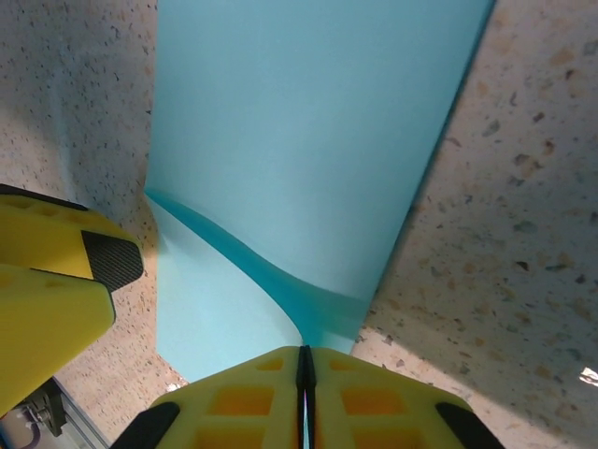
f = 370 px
### How much up or down, in tool terms, separates the jaws' aim from the cyan sheet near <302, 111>? Round it. Don't use digits.
six centimetres up

### Could you estimate how far the cyan sheet is from the camera? Round it. Don't use digits.
ten centimetres

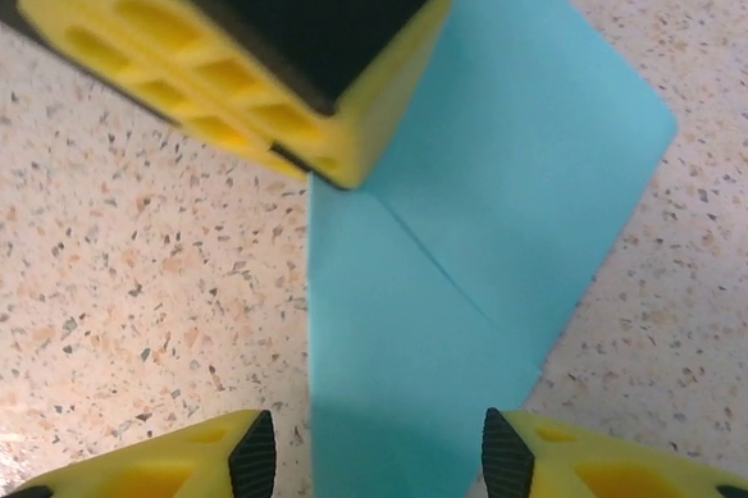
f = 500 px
### Could you estimate how far the paper near <451, 269> is from the camera? Round it. Don't use digits.
fourteen centimetres

